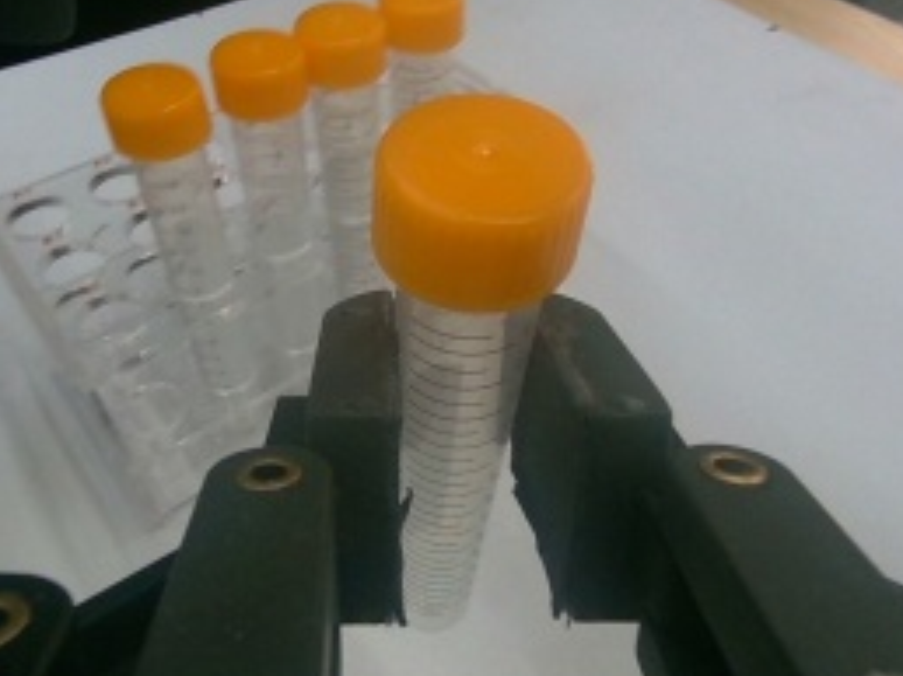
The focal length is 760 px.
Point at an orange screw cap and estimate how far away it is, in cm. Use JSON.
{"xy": [337, 29], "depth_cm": 16.7}
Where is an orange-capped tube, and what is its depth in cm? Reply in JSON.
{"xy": [481, 159], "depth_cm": 6.3}
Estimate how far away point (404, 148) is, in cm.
6.3
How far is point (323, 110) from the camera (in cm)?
17.9
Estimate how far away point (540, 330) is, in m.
0.09
